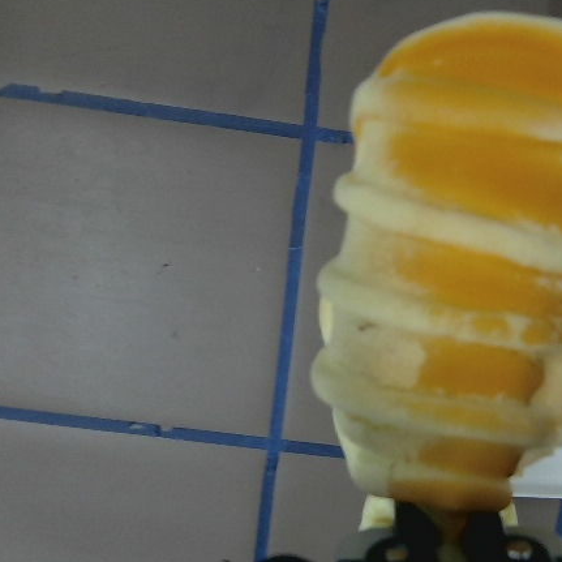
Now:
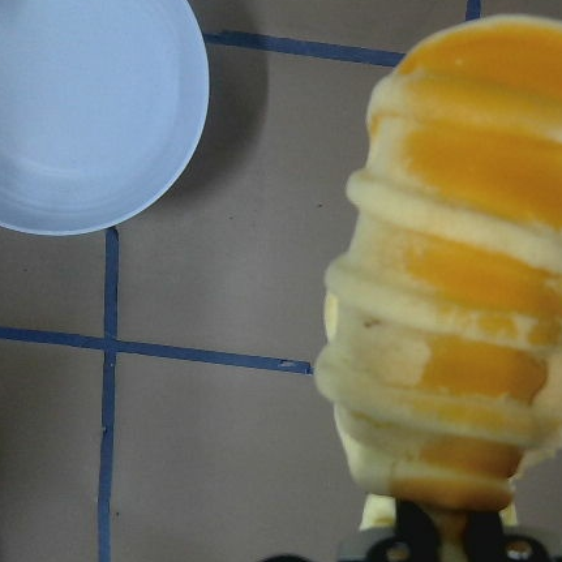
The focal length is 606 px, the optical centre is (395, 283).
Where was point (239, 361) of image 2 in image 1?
[83, 424]
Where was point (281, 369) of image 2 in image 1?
[128, 431]
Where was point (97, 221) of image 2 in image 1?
out of view
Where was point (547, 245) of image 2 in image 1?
moved
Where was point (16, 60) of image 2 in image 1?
out of view
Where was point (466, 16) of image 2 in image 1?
[306, 80]
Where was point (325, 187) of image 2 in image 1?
[169, 247]
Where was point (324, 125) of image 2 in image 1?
[166, 186]
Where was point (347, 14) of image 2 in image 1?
[188, 78]
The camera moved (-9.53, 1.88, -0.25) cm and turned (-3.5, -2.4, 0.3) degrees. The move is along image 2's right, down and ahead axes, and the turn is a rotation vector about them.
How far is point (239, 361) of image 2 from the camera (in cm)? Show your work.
Same point in image 1: (83, 424)
Lens distortion: small
Without the rotation = (83, 424) rotated by (3.5, 2.4, -0.3) degrees = (119, 385)
Parallax in x = 119 - 239 = -120 px
Pixels from centre = 119 - 395 = -276 px
Depth = (focal length × move right - pixels from centre × move ahead) / parallax = (606 × (-9.53) - (-276) × (-0.25)) / (-120) = (-5775.18 - 69) / (-120) = -5844.18 / (-120) = 48.7 cm
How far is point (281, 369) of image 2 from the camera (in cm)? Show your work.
Same point in image 1: (128, 431)
Lens distortion: small
Without the rotation = (128, 431) rotated by (3.5, 2.4, -0.3) degrees = (162, 391)
Parallax in x = 162 - 281 = -119 px
Pixels from centre = 162 - 395 = -233 px
Depth = (focal length × move right - pixels from centre × move ahead) / parallax = (606 × (-9.53) - (-233) × (-0.25)) / (-119) = (-5775.18 - 58.25) / (-119) = -5833.43 / (-119) = 49.0 cm
